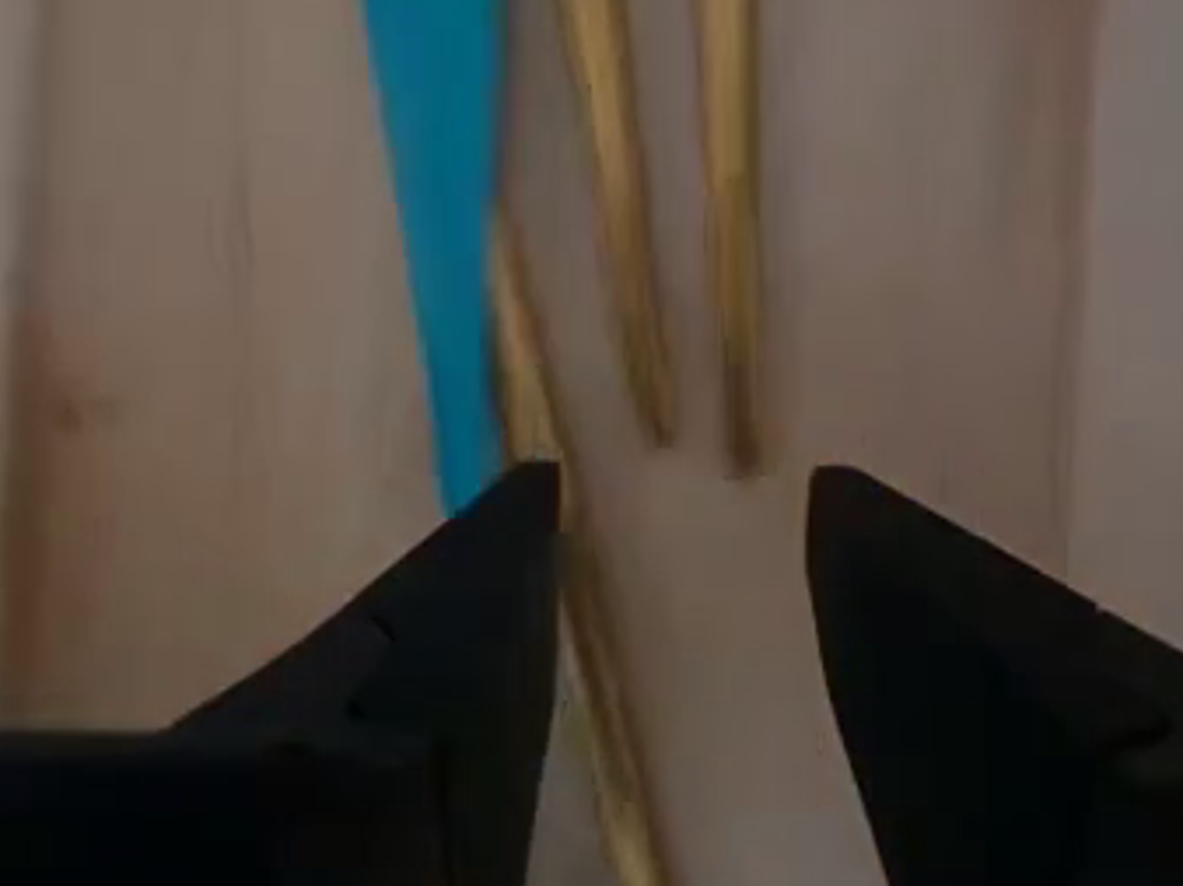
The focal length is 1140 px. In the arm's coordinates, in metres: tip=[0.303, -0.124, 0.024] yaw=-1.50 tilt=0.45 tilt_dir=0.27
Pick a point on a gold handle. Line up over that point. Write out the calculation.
Gold handle: pixel (607, 723)
Going straight down, the gripper lands at: (707, 510)
Offset right in the image ≈ -0.013 m
Offset up in the image ≈ -0.026 m
Image right, in the arm's axes = (cos(yaw), sin(yaw)) = (cos(-1.50), sin(-1.50)) = (0.071, -0.997)
Image up, in the arm's axes = (-sin(yaw), cos(yaw)) = (0.997, 0.071)
Move = offset right × image right + offset up × image up = -0.013 × (0.071, -0.997) + (-0.026) × (0.997, 0.071) = (-0.027, 0.011) m
New position = tip + move = (0.303, -0.124) + (-0.027, 0.011) = (0.276, -0.113) m
Length of the move = √((-0.027)² + 0.011²) = 0.029 m
Already lined up (within 0.02 m)? 0.029 ≥ 0.02, so no
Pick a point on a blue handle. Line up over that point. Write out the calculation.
Blue handle: pixel (435, 152)
Going straight down, the gripper lands at: (707, 510)
Offset right in the image ≈ -0.033 m
Offset up in the image ≈ 0.043 m
Image right, in the arm's axes = (cos(yaw), sin(yaw)) = (cos(-1.50), sin(-1.50)) = (0.071, -0.997)
Image up, in the arm's axes = (-sin(yaw), cos(yaw)) = (0.997, 0.071)
Move = offset right × image right + offset up × image up = -0.033 × (0.071, -0.997) + 0.043 × (0.997, 0.071) = (0.041, 0.036) m
New position = tip + move = (0.303, -0.124) + (0.041, 0.036) = (0.344, -0.088) m
Length of the move = √(0.041² + 0.036²) = 0.055 m
Already lined up (within 0.02 m)? 0.055 ≥ 0.02, so no
